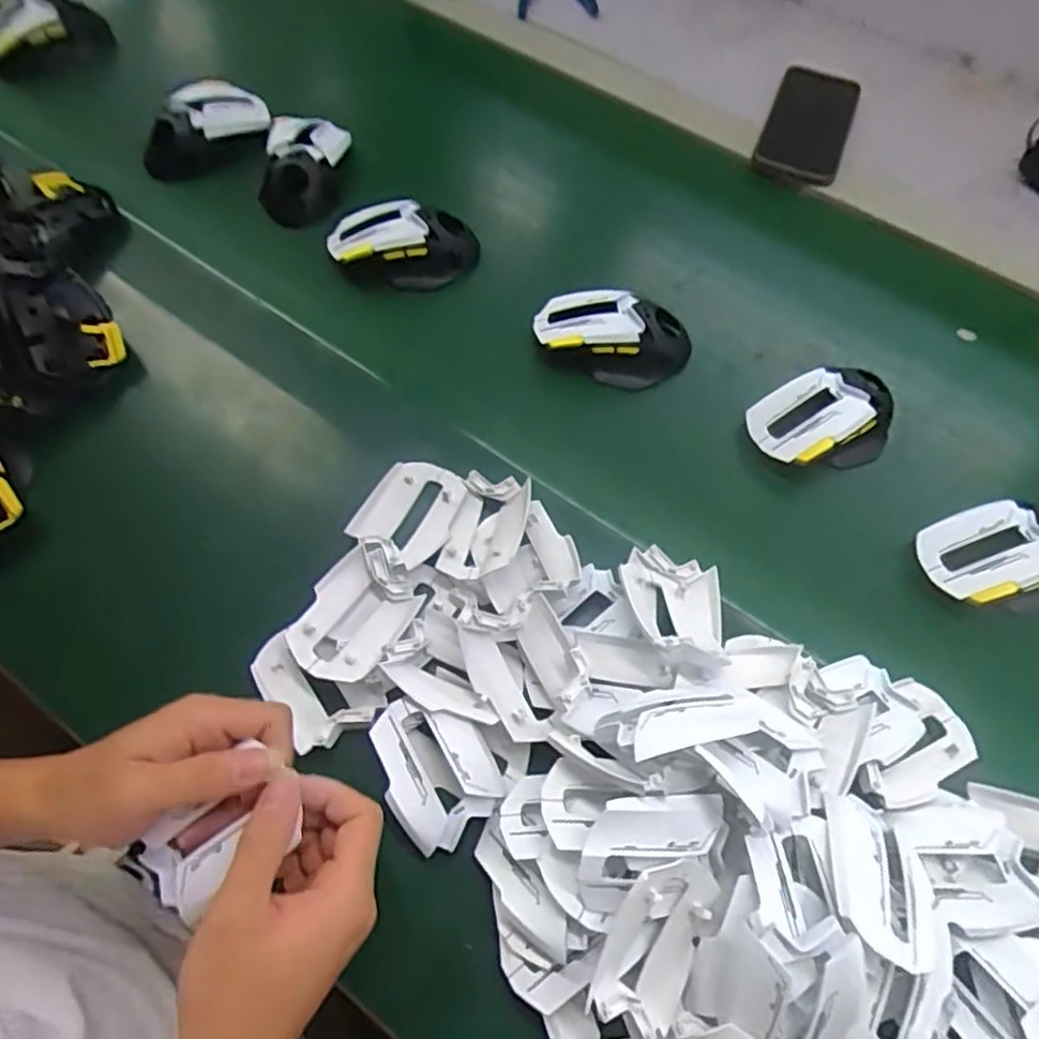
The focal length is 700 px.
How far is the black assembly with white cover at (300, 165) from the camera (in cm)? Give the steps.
Edge pixels: (305, 117), (305, 226)
Real size ≈ 9.5 cm
Apparent size = 226 − 117 = 109 px
Distance = focal length × real size ÷ apparent size = 700 × 9.5 ÷ 109 = 61.0 cm
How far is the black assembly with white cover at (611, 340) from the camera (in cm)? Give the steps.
Edge pixels: (542, 306), (684, 367)
Real size ≈ 12.0 cm
Apparent size = √((684 − 542)² + (367 − 306)²) = 155 px
Distance = focal length × real size ÷ apparent size = 700 × 12.0 ÷ 155 = 54.2 cm
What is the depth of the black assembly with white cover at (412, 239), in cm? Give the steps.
Edge pixels: (325, 244), (480, 244)
Real size ≈ 12.8 cm
Apparent size = 480 − 325 = 155 px
Distance = focal length × real size ÷ apparent size = 700 × 12.8 ÷ 155 = 57.8 cm
